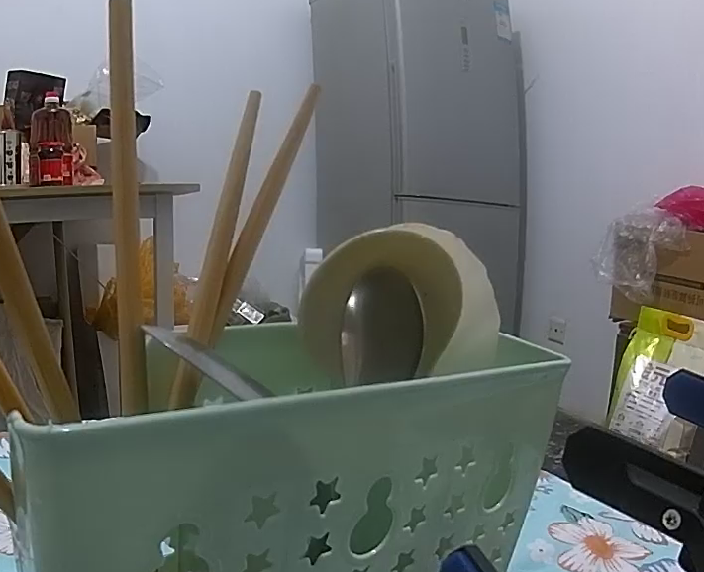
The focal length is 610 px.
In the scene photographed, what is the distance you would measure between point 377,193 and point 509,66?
2.648 feet

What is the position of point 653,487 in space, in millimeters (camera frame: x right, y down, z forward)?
(82, 47, 141)

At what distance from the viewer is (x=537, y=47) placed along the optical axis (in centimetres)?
237.9

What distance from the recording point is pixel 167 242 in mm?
1028

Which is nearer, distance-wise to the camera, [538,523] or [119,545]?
[119,545]

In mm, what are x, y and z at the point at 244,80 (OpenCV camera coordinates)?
(-395, -845, 2374)

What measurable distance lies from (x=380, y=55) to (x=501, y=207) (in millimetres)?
724

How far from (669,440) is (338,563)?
1.483 m

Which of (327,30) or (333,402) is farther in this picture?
(327,30)

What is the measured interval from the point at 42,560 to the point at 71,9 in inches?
95.10

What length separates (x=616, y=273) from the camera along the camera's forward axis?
1.702 m

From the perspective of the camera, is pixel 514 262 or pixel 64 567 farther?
pixel 514 262

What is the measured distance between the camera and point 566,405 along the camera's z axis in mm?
2344

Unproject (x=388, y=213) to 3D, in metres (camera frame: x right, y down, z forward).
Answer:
(0.134, -0.254, 2.136)

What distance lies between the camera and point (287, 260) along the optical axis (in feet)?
8.199

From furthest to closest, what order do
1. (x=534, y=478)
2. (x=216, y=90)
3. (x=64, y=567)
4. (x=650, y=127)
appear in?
(x=216, y=90), (x=650, y=127), (x=534, y=478), (x=64, y=567)

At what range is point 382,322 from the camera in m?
0.210

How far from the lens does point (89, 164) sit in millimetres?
1781

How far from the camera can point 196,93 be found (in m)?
2.279

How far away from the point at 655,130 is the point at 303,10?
1.502 meters

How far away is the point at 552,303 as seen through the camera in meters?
2.420

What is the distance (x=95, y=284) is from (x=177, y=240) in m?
0.359

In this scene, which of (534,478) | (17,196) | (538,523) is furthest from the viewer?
(17,196)
